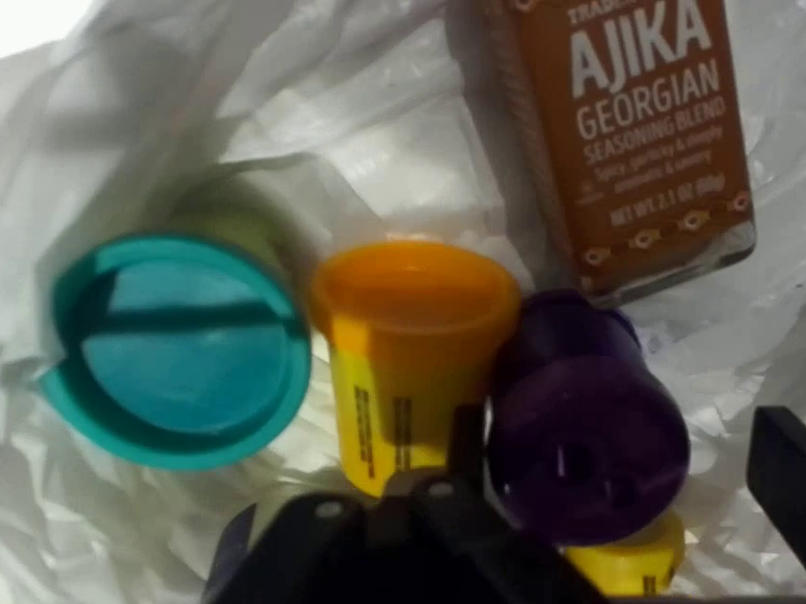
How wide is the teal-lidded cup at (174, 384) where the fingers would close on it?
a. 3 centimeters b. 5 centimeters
b
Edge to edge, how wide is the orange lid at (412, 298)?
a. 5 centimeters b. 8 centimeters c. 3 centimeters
a
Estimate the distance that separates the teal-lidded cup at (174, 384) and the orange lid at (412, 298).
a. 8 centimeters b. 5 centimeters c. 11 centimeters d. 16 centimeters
b
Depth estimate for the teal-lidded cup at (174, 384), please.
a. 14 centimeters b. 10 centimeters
a
